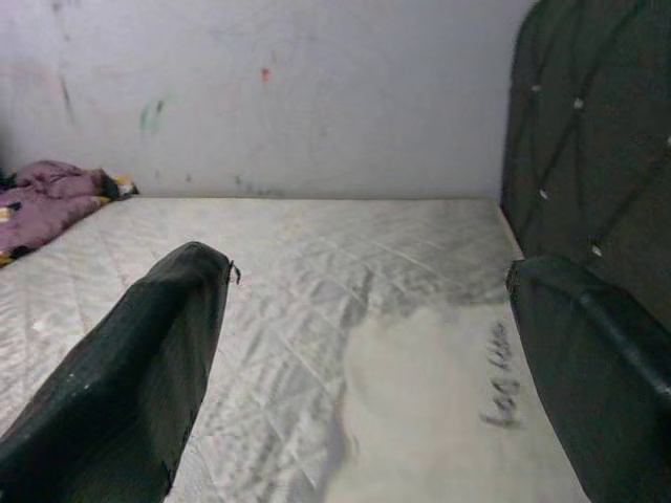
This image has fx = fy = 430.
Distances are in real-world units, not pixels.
The spot at [424, 336] is how far from the spot at [342, 250]? About 54.4 cm.
i need the depth for the spot at [520, 86] About 100.7 cm.
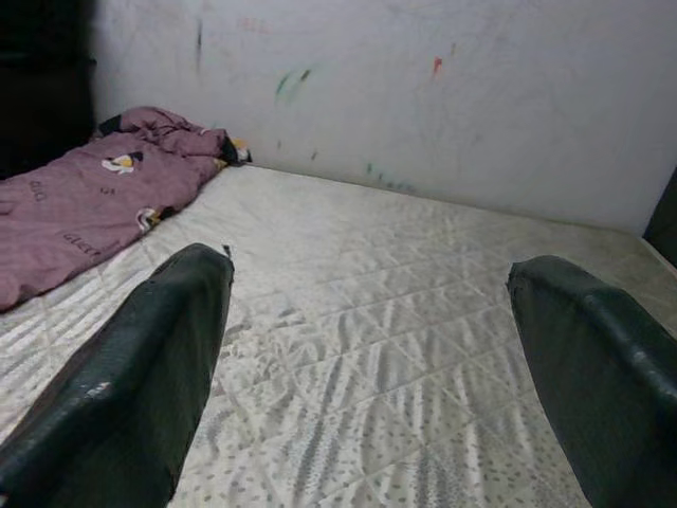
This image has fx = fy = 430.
The spot at [597, 424] is how far from the spot at [285, 214]? About 107.6 cm.
i need the depth for the spot at [285, 214] About 112.6 cm.
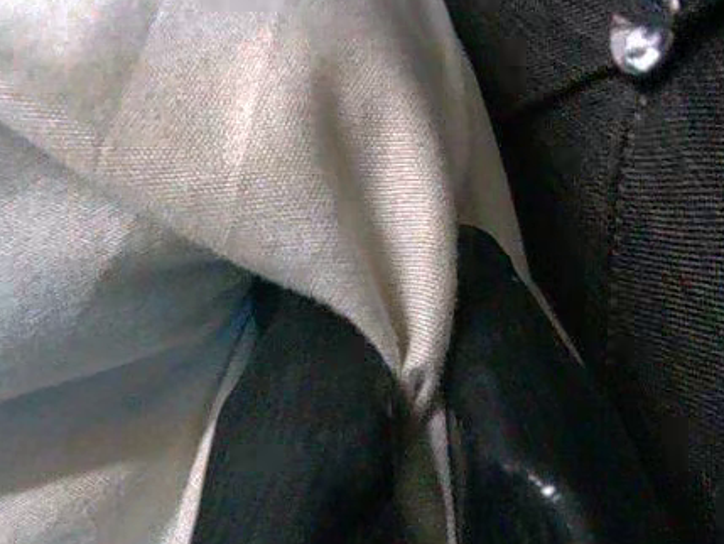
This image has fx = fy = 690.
The spot at [353, 39] is how far from the spot at [669, 87]? About 5.5 cm.
i need the depth for the spot at [51, 242] About 6.7 cm.
